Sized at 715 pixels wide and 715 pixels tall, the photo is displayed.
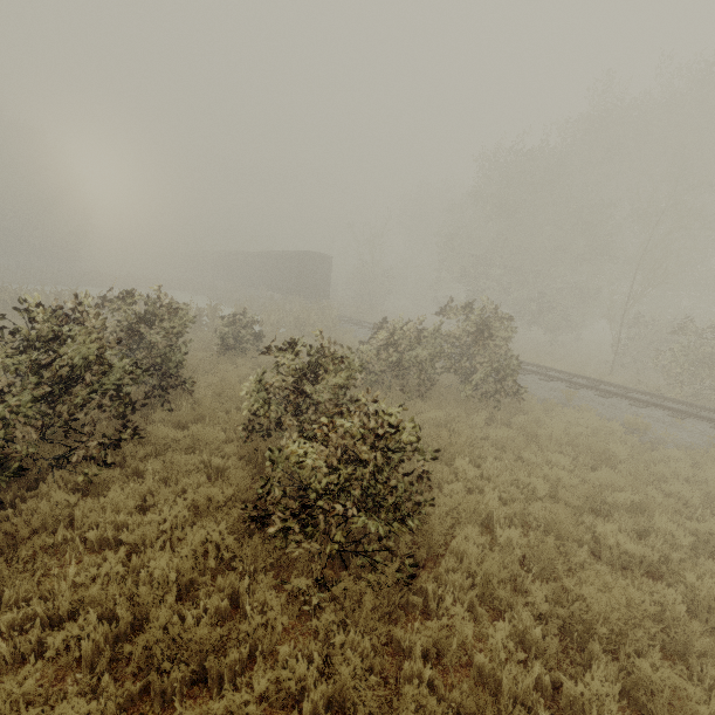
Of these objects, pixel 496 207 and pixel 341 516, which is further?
pixel 496 207

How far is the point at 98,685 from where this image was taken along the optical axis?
339 cm

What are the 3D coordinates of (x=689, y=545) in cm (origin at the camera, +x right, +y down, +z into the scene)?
(529, 300, 597)

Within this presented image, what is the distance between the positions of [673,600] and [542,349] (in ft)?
75.7

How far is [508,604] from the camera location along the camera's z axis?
15.4 ft

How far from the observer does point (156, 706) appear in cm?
328

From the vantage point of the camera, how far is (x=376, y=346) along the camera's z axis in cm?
1196

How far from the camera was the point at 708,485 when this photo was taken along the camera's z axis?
8.03 metres

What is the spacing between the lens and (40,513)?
519 cm

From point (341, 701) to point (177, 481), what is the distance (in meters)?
4.45

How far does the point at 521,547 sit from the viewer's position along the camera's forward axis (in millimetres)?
5438

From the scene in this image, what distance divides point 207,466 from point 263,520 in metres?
2.72

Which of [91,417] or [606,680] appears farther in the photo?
[91,417]

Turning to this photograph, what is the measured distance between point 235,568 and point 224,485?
1.16 metres

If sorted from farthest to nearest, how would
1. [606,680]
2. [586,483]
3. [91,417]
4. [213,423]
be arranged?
[213,423] > [586,483] > [91,417] > [606,680]

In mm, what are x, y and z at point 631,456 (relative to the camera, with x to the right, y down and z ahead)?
(6493, 2364, 8909)

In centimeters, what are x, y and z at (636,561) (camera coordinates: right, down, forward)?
(416, 304, 559)

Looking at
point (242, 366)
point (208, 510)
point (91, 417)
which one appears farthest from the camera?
point (242, 366)

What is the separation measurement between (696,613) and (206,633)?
5.98 m

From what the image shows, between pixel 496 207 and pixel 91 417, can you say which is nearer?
pixel 91 417

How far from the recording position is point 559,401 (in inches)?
511
